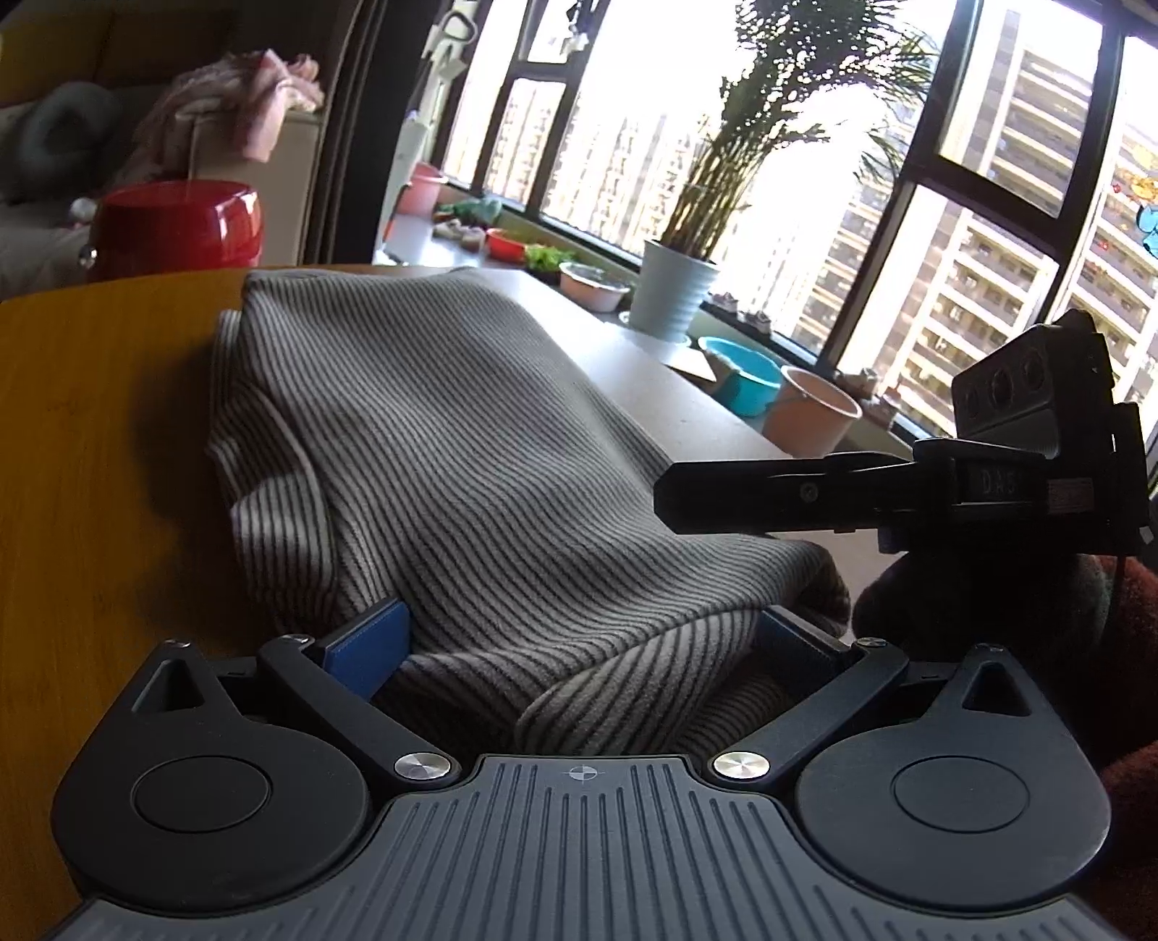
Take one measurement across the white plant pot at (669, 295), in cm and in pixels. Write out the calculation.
Real size ≈ 26.4 cm
Endpoints: (636, 283), (699, 307)
Size in the image = √((699 - 636)² + (307 - 283)²) = 67 px
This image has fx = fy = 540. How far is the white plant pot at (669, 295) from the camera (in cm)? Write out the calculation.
Depth = focal length · real size / size in the image = 540 · 26.4 / 67 = 212.8 cm
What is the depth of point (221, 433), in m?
0.175
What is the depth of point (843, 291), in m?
1.901
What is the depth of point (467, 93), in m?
3.305
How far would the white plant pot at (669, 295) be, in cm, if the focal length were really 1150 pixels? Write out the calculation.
Depth = focal length · real size / size in the image = 1150 · 26.4 / 67 = 453.1 cm
